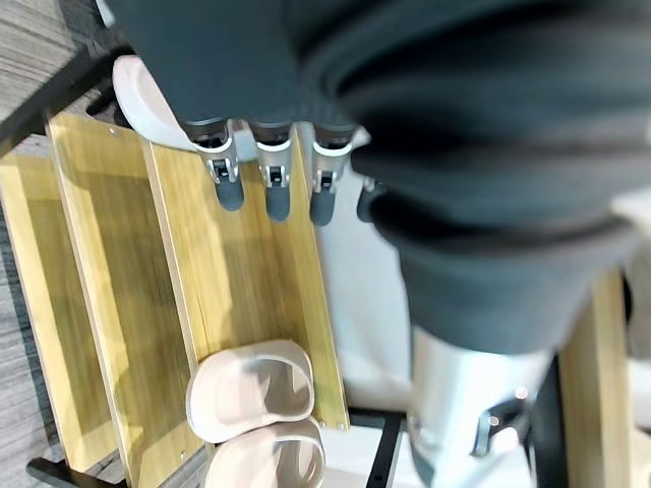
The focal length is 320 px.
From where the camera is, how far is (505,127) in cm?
4.8

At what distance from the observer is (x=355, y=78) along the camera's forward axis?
0.196 ft

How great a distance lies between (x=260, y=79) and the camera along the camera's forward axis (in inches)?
2.85

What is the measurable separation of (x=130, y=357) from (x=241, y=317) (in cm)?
17.8

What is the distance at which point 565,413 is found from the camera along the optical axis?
0.25 m

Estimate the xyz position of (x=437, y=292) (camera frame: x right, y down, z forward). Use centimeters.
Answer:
(2.1, 0.6, 6.4)

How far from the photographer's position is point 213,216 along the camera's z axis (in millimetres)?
418

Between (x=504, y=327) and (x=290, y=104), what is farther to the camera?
(x=290, y=104)

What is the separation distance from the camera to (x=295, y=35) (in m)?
0.06

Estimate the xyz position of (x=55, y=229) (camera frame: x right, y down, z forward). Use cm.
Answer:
(-47.7, -6.0, 54.3)

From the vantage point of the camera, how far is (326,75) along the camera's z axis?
0.208ft

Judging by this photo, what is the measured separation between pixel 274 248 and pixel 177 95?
0.46 metres

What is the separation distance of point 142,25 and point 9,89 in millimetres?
821

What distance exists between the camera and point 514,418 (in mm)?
72

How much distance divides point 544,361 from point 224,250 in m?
0.41

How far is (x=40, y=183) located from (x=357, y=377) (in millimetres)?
632

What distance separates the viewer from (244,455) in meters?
0.37

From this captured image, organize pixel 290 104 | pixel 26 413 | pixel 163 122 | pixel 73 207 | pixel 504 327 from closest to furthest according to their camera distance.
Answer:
1. pixel 504 327
2. pixel 290 104
3. pixel 163 122
4. pixel 73 207
5. pixel 26 413

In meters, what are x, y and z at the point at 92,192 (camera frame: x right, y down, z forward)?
(-0.333, -0.099, 0.438)

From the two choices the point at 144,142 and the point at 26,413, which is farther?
the point at 26,413

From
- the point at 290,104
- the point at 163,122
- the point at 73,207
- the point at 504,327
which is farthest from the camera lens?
the point at 73,207

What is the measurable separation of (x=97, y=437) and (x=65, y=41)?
818 mm

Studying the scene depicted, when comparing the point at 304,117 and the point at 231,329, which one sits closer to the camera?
the point at 304,117
